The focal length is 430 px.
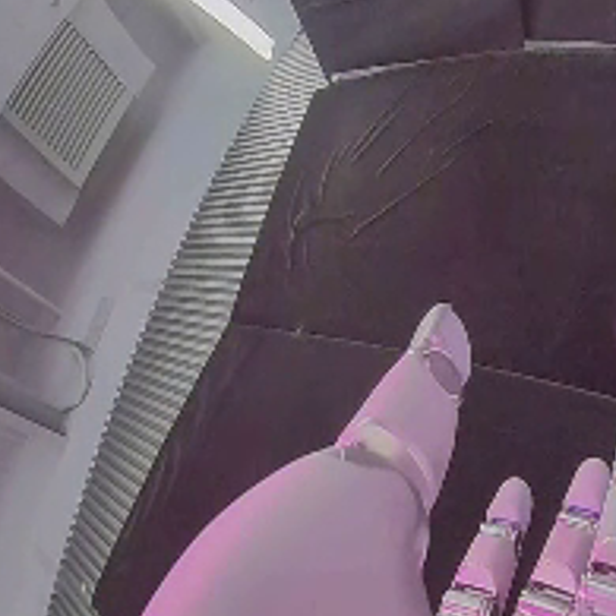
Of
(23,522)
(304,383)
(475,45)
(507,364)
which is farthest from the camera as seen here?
(23,522)

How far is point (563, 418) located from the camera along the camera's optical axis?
61.6cm

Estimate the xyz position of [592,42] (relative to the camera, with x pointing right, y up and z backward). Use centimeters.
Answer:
(75.6, 67.4, -102.3)

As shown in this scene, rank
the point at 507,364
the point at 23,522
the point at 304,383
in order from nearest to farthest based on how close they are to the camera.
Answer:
the point at 507,364, the point at 304,383, the point at 23,522

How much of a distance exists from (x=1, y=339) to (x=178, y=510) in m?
1.341

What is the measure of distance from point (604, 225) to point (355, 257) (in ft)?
1.819

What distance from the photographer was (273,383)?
991 mm

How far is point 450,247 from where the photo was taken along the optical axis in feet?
2.961

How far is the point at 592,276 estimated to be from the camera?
2.314ft

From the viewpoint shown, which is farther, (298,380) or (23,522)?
(23,522)

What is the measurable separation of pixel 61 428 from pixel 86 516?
39.0cm

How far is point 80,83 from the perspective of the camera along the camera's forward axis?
6.223 ft

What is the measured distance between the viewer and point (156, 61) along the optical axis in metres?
2.196

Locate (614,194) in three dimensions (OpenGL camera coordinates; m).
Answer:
(0.613, 0.234, -0.757)

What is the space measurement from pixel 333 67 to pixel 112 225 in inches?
42.69

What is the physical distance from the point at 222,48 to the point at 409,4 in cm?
120.6

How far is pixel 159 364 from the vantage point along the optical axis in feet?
4.586

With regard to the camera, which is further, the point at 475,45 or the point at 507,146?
the point at 475,45

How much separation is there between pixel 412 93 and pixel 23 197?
1662 millimetres

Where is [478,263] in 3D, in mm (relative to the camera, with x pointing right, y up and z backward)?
(344, 86, -848)

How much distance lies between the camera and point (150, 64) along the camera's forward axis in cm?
212.8

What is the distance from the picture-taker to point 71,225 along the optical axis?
1.931 m

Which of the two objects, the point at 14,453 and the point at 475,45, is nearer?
the point at 475,45
